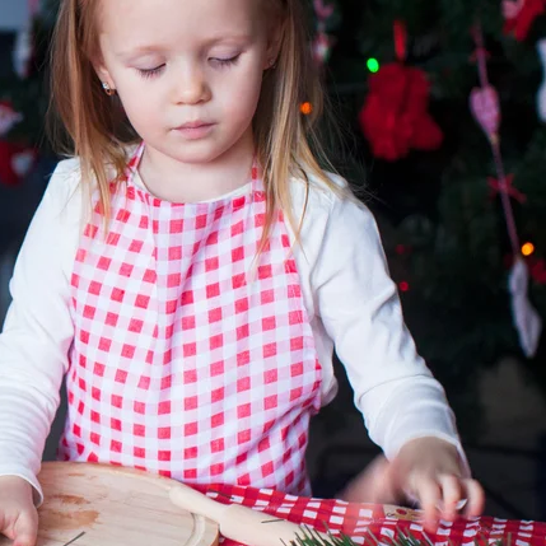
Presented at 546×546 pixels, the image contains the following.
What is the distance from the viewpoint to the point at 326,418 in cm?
276

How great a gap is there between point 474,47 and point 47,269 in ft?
4.93

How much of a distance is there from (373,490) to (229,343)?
0.92 feet

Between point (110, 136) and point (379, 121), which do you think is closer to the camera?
point (110, 136)

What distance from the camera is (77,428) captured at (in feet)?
4.03

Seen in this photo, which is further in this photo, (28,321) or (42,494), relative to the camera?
(28,321)

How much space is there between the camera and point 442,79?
96.4 inches

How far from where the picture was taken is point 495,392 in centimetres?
294

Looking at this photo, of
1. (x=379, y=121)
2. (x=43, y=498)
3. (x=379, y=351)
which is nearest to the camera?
(x=43, y=498)

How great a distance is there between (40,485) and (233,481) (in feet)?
0.87

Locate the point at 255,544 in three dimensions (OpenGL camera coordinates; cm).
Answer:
(-1, -21, -90)

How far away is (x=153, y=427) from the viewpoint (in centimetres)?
117

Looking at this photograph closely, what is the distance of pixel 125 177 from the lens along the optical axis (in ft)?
4.00

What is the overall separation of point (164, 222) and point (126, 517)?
347 mm

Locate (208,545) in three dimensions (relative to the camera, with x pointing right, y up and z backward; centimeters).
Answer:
(-5, -20, -89)

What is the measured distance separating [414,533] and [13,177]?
2276mm

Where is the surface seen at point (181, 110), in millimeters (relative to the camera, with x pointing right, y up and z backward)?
(-81, 144, -1037)

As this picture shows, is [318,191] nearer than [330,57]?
Yes

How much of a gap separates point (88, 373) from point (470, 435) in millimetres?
1642

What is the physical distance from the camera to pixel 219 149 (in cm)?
109

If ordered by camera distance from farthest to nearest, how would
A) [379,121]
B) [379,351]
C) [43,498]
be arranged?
1. [379,121]
2. [379,351]
3. [43,498]

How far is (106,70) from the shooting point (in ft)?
3.83

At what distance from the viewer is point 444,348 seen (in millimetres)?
2919
